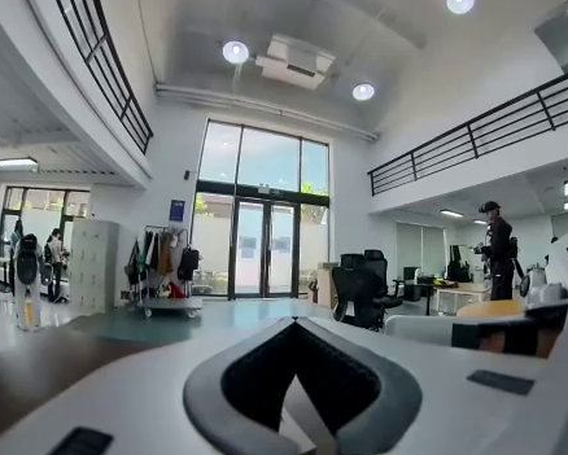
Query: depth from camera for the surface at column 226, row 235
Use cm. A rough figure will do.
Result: That's 459 cm.
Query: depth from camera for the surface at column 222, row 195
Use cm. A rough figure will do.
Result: That's 463 cm.
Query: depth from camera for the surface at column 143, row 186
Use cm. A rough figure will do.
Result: That's 362 cm.
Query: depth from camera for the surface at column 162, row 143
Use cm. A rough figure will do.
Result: That's 401 cm.
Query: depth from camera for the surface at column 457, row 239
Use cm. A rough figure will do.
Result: That's 628 cm.
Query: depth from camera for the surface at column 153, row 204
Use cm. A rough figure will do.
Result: That's 385 cm.
